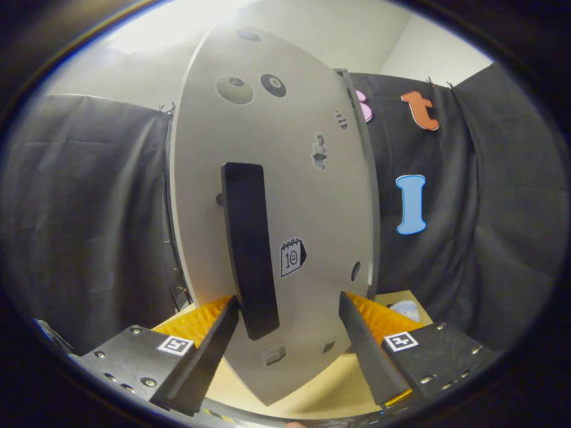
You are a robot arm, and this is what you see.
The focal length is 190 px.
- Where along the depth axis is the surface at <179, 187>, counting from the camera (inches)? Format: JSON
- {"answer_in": 4.6}
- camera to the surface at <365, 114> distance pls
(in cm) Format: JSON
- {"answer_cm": 69.0}
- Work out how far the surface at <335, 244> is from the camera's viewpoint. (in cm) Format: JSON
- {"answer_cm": 25.3}
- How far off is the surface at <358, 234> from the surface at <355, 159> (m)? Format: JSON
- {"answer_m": 0.147}
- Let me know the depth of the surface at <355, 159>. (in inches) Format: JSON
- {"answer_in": 12.2}
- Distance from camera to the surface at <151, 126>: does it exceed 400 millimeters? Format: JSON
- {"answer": true}
